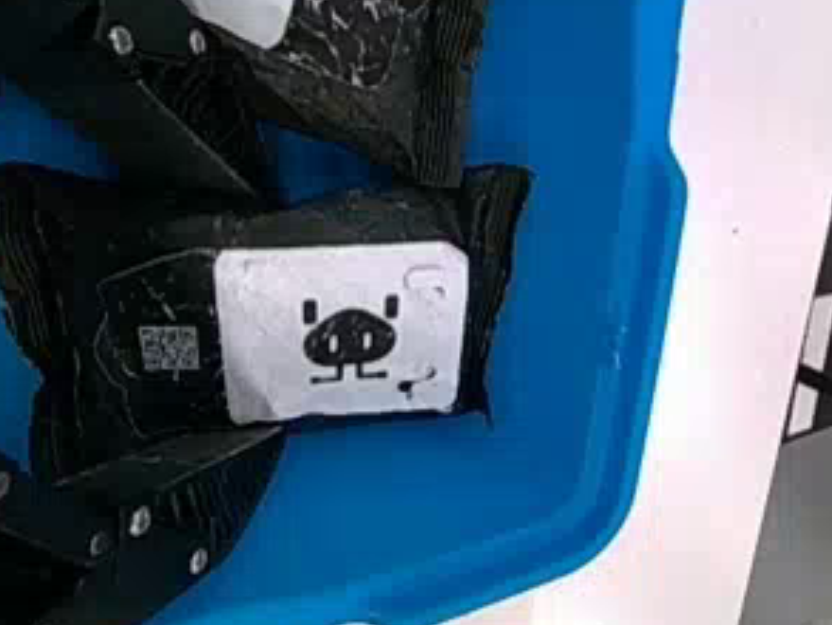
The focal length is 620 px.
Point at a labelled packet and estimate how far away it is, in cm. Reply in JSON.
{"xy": [237, 313], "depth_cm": 15.6}
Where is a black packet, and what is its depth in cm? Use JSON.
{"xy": [381, 52], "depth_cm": 15.8}
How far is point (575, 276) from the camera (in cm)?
17.8
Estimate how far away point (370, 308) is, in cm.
16.9
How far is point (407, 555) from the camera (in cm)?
16.4
